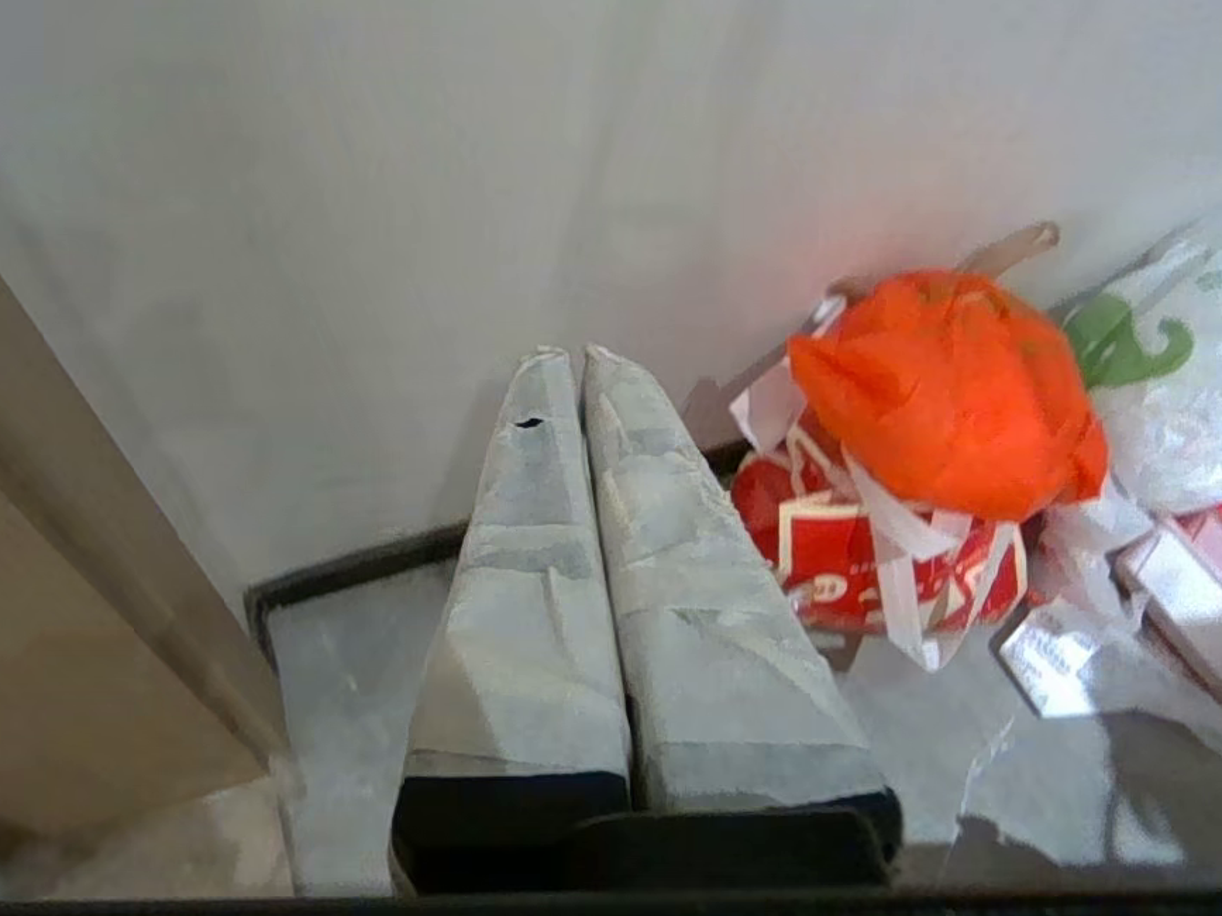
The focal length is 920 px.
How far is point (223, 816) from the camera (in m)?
0.77
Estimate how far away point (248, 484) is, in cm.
72.0
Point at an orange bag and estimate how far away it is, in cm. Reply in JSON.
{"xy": [942, 385], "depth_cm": 61.3}
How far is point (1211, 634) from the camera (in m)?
0.75
